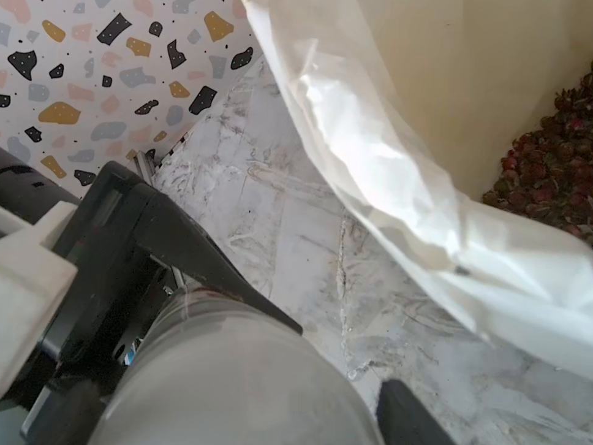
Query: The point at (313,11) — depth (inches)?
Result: about 6.4 inches
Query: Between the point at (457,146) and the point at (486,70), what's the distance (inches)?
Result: about 2.2 inches
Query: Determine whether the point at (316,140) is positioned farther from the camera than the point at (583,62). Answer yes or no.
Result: no
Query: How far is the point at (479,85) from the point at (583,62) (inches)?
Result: about 3.6 inches
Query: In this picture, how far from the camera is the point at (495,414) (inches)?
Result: about 13.3 inches
